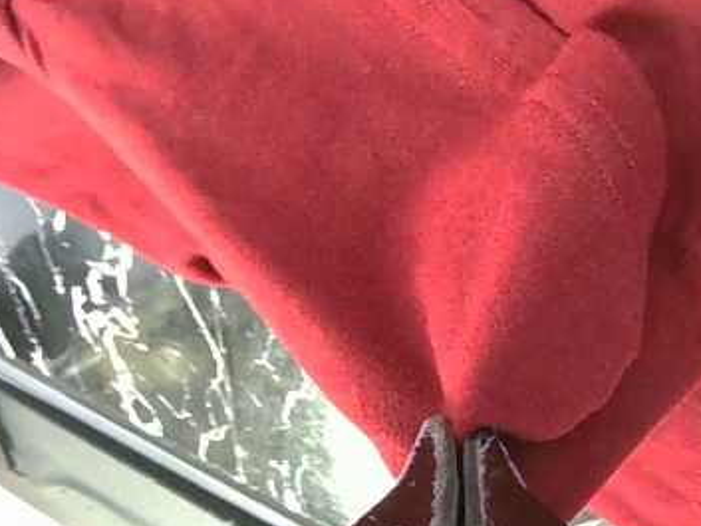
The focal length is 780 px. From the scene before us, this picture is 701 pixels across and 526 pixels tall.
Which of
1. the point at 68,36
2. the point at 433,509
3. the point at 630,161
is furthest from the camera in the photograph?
the point at 68,36

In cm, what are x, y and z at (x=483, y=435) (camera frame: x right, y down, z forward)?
(2.3, 3.0, 13.0)

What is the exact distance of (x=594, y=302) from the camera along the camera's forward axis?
15.0 centimetres

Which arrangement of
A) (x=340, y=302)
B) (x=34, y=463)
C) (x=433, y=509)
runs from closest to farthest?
(x=433, y=509) → (x=340, y=302) → (x=34, y=463)

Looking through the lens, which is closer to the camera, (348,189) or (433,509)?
(433,509)

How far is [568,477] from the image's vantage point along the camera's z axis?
0.145 metres

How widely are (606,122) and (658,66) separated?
22 millimetres

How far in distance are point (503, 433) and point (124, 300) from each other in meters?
0.294

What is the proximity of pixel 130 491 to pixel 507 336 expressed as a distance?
413 mm

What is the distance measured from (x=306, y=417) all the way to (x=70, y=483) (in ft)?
0.900

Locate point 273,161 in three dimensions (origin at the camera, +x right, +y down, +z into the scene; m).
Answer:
(-0.021, -0.028, 0.226)

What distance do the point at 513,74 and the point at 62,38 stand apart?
0.142 meters

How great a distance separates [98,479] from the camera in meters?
0.521

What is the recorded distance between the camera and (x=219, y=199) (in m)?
0.222

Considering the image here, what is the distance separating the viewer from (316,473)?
366mm

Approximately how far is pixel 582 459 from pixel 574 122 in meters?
0.072

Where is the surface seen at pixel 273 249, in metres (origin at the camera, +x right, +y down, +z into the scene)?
(-0.020, -0.003, 0.210)

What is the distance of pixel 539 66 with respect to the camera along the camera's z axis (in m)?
0.195

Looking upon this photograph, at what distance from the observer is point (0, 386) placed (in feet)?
1.803

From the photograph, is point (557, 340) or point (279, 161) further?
point (279, 161)

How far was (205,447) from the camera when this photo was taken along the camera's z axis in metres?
0.419

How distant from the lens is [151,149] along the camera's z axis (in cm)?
23.5

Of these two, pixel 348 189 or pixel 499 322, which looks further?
pixel 348 189
